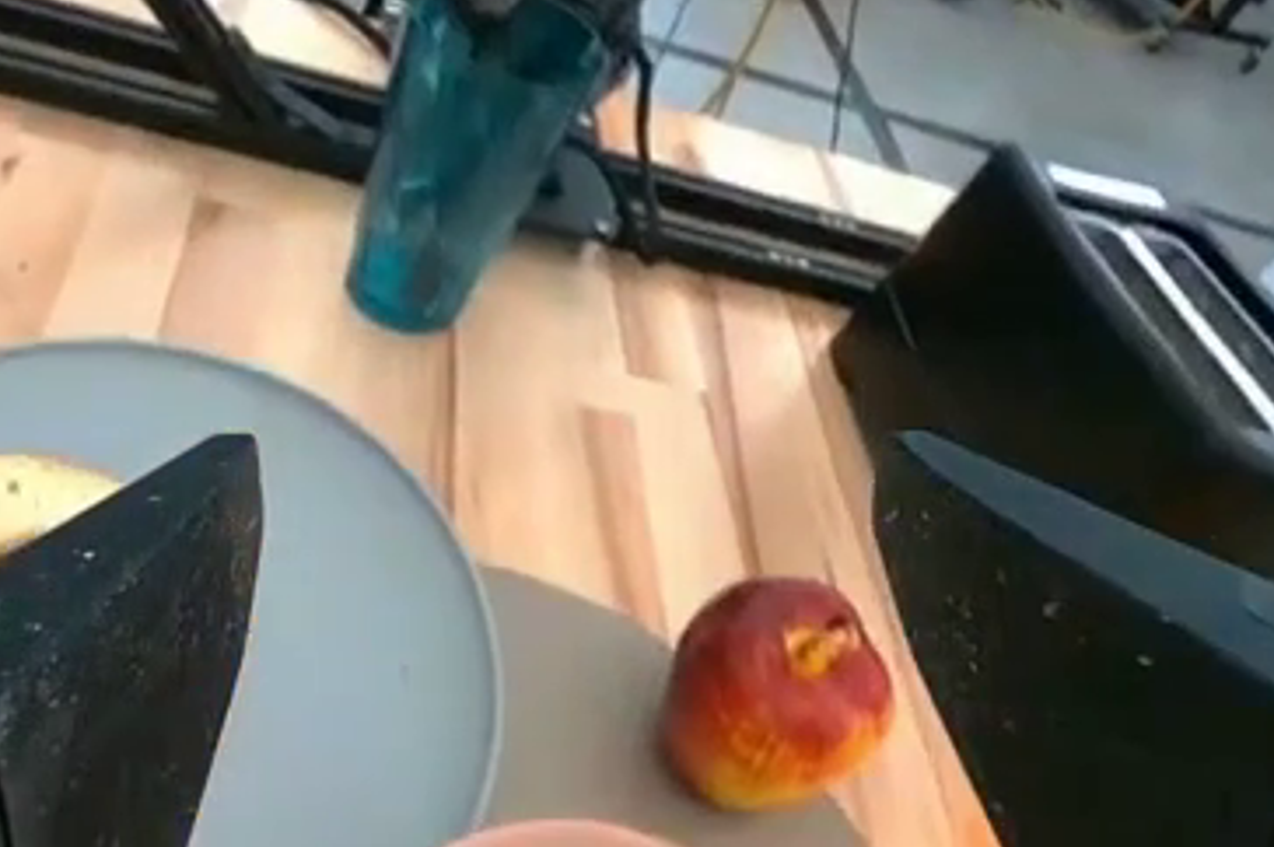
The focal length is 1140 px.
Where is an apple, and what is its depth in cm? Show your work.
Pixel: (782, 698)
Endpoints: (666, 751), (864, 638)
Span in the image = √((864 − 666)² + (751 − 638)²) = 228 px
Physical span ≈ 8.1 cm
Depth = focal length × physical span ÷ span in the image = 1140 × 8.1 ÷ 228 = 40.5 cm
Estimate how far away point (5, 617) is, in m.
0.068
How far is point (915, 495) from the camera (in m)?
0.099
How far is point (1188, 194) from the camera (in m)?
3.213
